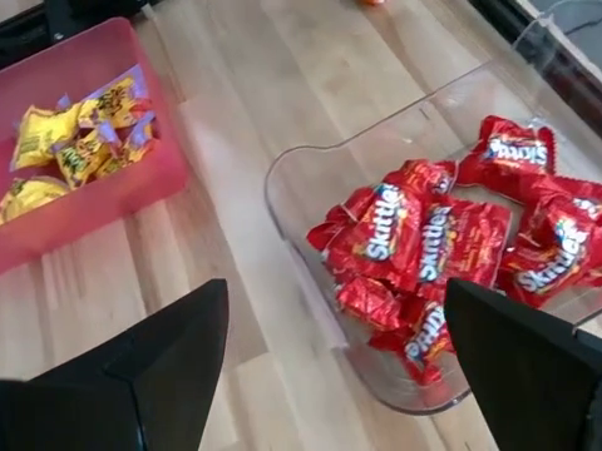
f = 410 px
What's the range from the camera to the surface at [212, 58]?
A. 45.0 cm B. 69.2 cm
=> A.
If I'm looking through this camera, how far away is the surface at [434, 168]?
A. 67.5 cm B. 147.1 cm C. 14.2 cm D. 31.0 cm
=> D.
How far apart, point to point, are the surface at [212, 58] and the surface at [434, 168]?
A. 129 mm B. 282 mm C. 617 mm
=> B.
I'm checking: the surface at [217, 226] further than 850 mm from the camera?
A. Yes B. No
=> B.
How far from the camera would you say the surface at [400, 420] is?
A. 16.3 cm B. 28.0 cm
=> B.
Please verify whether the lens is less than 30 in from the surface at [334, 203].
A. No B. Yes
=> B.
